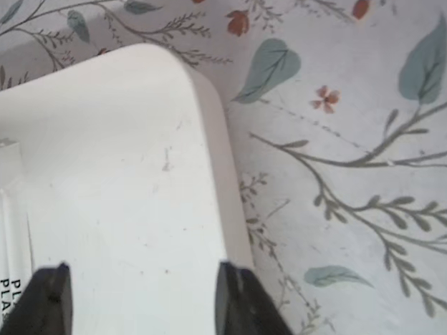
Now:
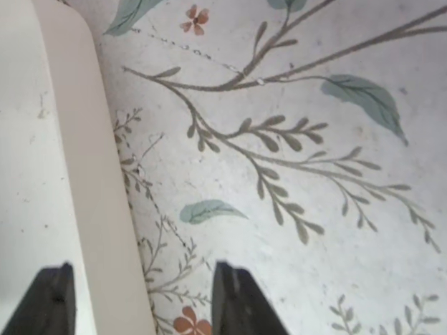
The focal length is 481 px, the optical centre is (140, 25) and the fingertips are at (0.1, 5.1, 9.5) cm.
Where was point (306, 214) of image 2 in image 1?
[434, 290]
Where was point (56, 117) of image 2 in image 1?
[203, 175]
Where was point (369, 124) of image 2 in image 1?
out of view
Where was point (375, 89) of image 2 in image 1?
out of view
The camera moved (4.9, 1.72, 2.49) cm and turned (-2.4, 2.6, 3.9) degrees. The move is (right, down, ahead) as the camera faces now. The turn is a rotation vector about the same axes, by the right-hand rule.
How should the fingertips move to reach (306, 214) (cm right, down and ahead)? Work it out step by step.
In image 1: (434, 290)
Lens distortion: small
Without the rotation = (434, 290) rotated by (2.4, -2.6, -3.9) degrees = (415, 239)
Parallax in x = 415 - 306 = 109 px
Pixels from centre = 415 - 140 = 275 px
Depth = (focal length · move right - pixels from centre · move ahead) / parallax = (481 · 4.9 - 275 · 2.49) / 109 = (2356.9 - 684.75) / 109 = 1672.15 / 109 = 15.3 cm
Right of the camera ≈ 5.3 cm
Down from the camera ≈ 5.7 cm
From the fingertips = (right, down, depth) - fingertips = (5.3, 5.7, 15.3) - (0.1, 5.1, 9.5) = (5.2, 0.6, 5.8) cm
Between the fingers? no
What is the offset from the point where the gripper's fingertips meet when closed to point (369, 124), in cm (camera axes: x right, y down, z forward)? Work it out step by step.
In image 1: out of view, so can't triangulate
Estimated depth ≈ 14.9 cm
Right of the camera ≈ 7.1 cm
Down from the camera ≈ 2.9 cm
From the fingertips = (right, down, depth) - fingertips = (7.1, 2.9, 14.9) - (0.1, 5.1, 9.5) = (7.0, -2.2, 5.4) cm
Between the fingers? no
